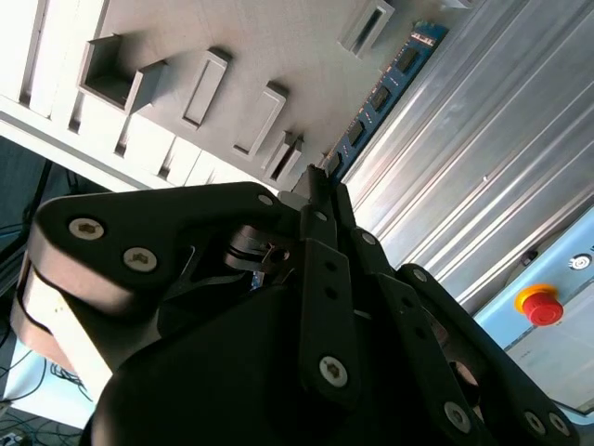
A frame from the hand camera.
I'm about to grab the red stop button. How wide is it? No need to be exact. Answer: 3 cm.
